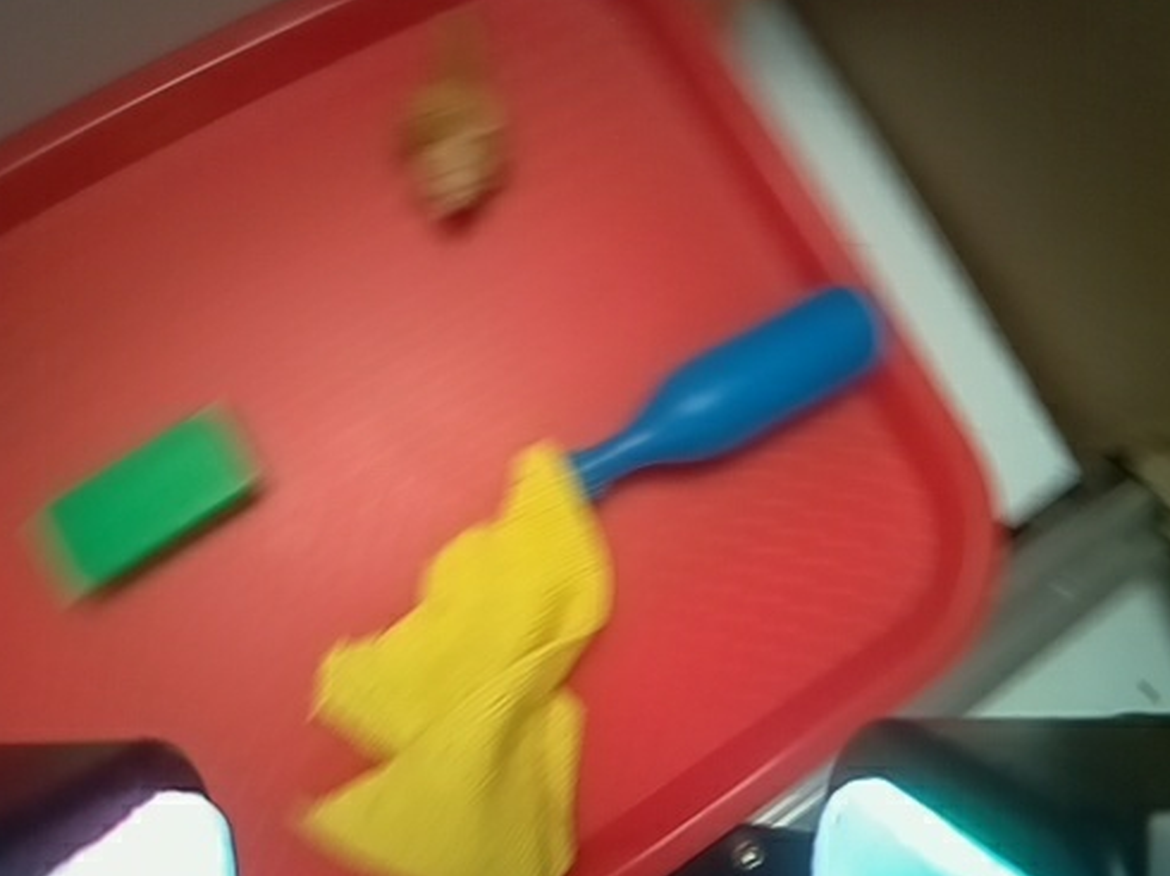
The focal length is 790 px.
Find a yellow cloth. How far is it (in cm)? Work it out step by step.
Location: (454, 695)
Edge pixels: (331, 651), (563, 684)
Apparent size = sqrt((563 - 331)**2 + (684 - 651)**2) = 234 px
True size ~ 7.4 cm
Distance = focal length * true size / apparent size = 790 * 7.4 / 234 = 25.0 cm
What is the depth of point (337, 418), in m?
0.260
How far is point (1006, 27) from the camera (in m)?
0.225
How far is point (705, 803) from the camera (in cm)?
24.5
